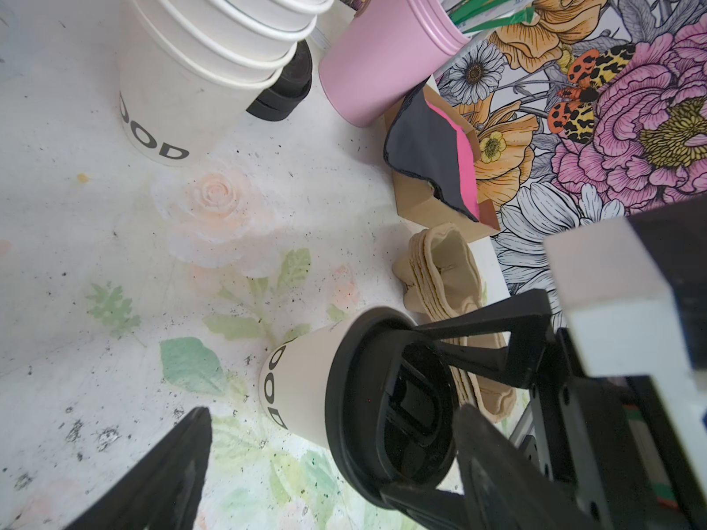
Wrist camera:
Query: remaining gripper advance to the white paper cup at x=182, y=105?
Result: Something like 13.5 centimetres.
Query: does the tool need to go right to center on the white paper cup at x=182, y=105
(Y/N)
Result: N.
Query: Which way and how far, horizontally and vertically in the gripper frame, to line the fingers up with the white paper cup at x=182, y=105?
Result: Go 9.2 centimetres left and 8.3 centimetres up.
